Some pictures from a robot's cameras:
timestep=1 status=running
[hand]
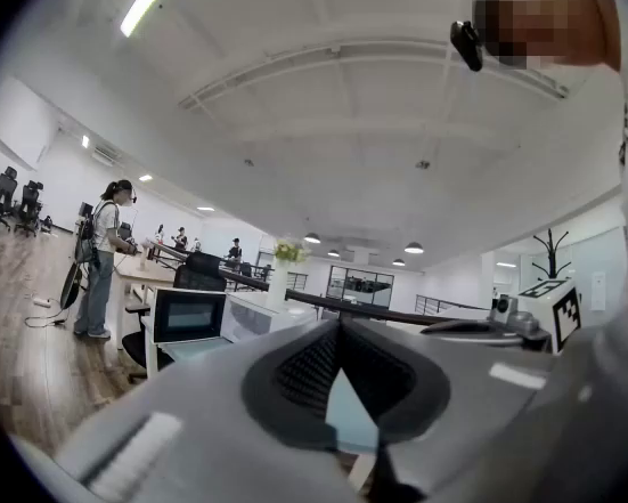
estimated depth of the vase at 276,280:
90 centimeters
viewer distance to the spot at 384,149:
249 centimeters
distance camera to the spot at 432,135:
191 centimeters
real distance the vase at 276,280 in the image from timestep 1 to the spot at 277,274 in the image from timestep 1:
3 centimeters
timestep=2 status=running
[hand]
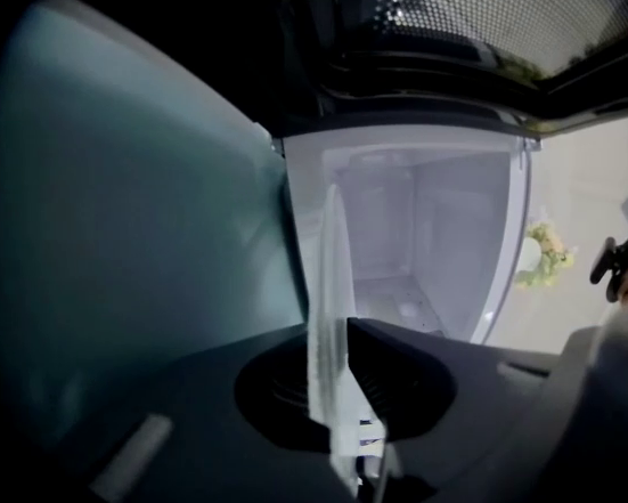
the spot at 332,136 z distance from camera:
11 centimeters
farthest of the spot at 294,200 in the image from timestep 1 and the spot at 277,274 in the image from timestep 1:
The spot at 294,200 in the image from timestep 1
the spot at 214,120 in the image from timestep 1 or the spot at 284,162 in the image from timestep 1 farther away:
The spot at 284,162 in the image from timestep 1
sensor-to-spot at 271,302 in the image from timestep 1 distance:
87 centimeters
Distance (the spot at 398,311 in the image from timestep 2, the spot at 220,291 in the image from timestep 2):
33 centimeters
